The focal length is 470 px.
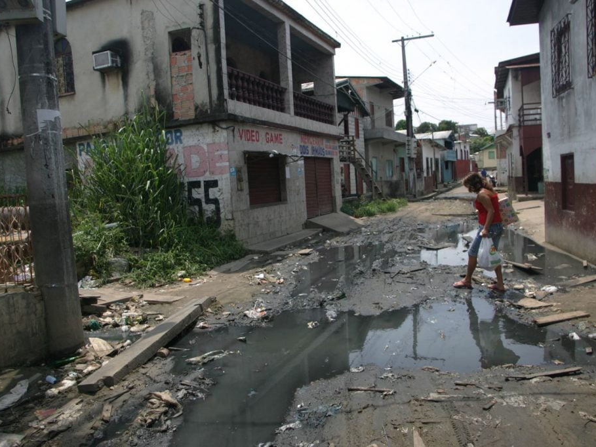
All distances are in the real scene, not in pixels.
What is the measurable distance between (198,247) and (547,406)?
26.3 feet

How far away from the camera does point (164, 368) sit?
15.8 ft

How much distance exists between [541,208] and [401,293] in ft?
47.5

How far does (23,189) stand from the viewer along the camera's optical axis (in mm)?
14087

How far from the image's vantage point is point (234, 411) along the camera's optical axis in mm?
3819

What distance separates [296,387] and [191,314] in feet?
8.23

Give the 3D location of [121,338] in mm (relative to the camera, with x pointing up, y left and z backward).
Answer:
(-1420, 2174, -5854)

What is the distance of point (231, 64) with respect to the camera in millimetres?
15238

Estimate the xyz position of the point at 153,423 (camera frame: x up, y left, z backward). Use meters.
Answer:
(-1.56, 1.13, -3.69)

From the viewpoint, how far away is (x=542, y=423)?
3.26m

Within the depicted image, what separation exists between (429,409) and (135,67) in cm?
1150

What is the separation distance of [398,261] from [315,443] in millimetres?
6780

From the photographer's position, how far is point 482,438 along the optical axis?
310cm

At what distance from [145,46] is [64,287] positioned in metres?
8.81

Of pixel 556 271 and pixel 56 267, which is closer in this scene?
pixel 56 267

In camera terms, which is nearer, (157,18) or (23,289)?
(23,289)

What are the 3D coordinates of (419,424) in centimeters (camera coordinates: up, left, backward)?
(-143, -87, -334)

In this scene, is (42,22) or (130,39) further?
(130,39)

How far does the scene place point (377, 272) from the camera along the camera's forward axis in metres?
8.63

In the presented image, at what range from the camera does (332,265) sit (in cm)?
995

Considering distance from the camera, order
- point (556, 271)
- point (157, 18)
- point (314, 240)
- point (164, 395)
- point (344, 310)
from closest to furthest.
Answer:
point (164, 395)
point (344, 310)
point (556, 271)
point (157, 18)
point (314, 240)

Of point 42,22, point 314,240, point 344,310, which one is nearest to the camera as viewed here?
point 42,22

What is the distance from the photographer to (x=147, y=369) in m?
4.78
